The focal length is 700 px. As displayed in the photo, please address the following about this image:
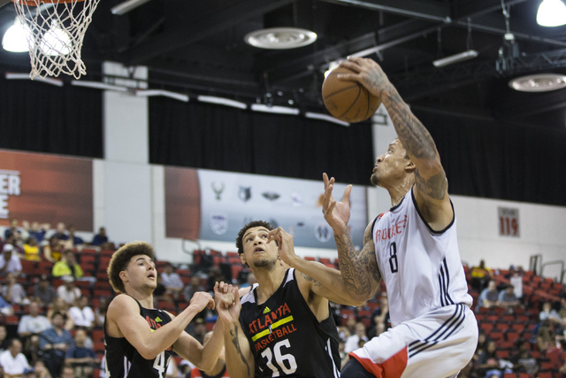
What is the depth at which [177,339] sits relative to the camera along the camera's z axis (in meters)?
4.66

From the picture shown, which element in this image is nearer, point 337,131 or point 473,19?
point 473,19

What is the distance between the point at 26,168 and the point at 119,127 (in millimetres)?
2760

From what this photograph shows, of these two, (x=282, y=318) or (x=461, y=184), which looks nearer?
(x=282, y=318)

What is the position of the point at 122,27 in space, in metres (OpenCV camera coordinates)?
(-4.05, -4.06, 17.77)

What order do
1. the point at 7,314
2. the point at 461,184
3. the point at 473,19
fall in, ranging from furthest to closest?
the point at 461,184 > the point at 473,19 > the point at 7,314

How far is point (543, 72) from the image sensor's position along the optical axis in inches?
824

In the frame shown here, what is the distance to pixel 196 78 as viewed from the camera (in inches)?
782

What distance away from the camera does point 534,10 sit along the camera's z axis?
17234 mm

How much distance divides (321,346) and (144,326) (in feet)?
3.57

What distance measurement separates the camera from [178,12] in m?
17.0

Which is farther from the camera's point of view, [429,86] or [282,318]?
[429,86]

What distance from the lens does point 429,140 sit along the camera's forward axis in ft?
10.7

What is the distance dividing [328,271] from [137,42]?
14.9 m

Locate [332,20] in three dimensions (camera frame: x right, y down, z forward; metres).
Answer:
(1.26, -4.31, 18.09)

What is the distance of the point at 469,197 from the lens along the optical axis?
24.8m

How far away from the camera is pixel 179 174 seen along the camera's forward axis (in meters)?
19.5

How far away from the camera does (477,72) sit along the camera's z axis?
18.6 metres

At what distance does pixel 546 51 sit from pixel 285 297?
610 inches

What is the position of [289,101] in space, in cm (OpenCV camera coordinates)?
(19, -249, 2005)

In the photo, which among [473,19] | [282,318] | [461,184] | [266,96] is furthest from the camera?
[461,184]

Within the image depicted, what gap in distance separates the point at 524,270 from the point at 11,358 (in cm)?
2037

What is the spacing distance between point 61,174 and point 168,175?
2.94 meters
